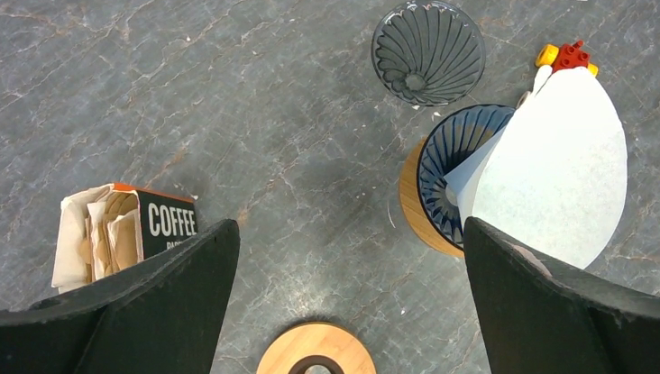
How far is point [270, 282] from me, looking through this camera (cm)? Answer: About 42.3 centimeters from the camera.
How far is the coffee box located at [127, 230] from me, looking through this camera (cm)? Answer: About 31.5 centimeters from the camera.
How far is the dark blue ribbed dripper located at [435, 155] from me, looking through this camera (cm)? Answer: About 23.4 centimeters from the camera.
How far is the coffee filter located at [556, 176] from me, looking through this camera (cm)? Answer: About 18.4 centimeters from the camera.
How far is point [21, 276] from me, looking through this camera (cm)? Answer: About 43.4 centimeters from the camera.
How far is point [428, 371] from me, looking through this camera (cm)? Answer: About 40.6 centimeters from the camera.
